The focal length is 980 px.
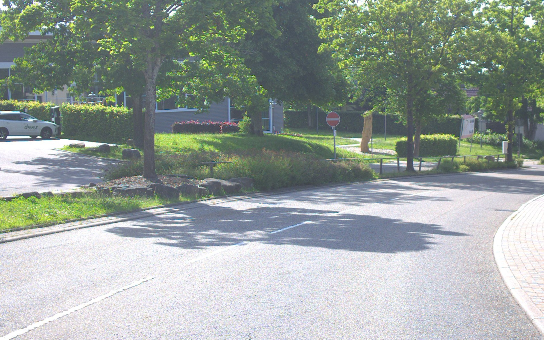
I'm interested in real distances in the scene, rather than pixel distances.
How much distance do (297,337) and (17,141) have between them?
46.6 m

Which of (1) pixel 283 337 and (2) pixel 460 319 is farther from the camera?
(2) pixel 460 319

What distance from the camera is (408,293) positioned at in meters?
10.7

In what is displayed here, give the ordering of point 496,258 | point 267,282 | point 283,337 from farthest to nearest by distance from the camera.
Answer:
point 496,258 → point 267,282 → point 283,337

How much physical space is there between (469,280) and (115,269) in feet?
14.6

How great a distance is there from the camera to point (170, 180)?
26183 millimetres

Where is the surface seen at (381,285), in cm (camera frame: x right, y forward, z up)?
(126, 1122, -132)

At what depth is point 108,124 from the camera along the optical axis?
2130 inches

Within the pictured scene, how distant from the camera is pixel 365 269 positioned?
42.3ft

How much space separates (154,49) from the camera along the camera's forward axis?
24266 millimetres

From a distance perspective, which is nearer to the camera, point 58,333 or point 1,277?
point 58,333

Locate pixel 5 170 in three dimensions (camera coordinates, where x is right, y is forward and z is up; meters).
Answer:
(-9.73, 35.57, -0.01)

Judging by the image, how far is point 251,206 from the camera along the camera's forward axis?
80.4 ft

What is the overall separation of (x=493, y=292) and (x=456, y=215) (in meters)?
12.3

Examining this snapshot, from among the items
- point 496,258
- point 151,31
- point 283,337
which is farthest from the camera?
point 151,31

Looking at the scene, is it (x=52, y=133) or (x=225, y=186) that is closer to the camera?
(x=225, y=186)

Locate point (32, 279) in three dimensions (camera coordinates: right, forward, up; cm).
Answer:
(-281, 1147, -128)

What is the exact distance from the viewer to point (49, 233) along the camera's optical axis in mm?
16697

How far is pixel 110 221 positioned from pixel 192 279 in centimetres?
788

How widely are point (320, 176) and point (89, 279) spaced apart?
22670 millimetres

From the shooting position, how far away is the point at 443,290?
1100 centimetres

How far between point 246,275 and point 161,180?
46.9ft

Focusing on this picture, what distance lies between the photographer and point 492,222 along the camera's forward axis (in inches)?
840
